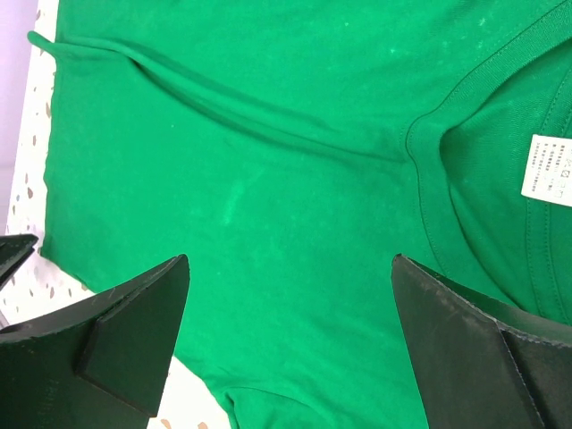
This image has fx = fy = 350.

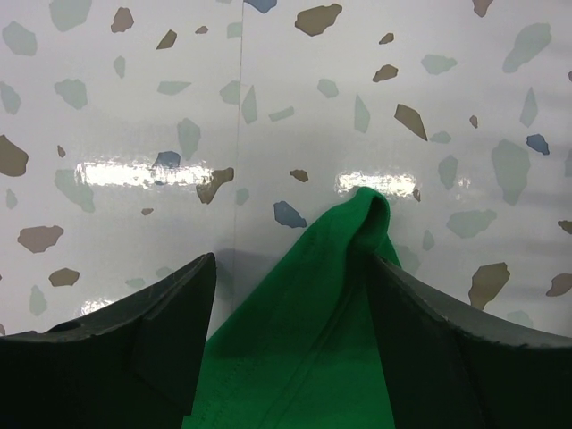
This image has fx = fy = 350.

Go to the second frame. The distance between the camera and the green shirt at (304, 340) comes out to 6.0 inches.
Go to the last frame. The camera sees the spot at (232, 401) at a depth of 6.2 inches.
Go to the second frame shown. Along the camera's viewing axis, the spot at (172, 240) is 6.0 inches out.
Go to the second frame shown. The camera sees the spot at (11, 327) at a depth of 6.3 inches.
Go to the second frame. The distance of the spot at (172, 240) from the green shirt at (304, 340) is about 2.8 inches.
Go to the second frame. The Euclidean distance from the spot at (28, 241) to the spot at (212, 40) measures 4.7 inches.
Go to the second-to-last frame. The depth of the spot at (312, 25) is 9.9 inches.
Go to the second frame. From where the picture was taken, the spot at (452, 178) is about 5.8 inches away.
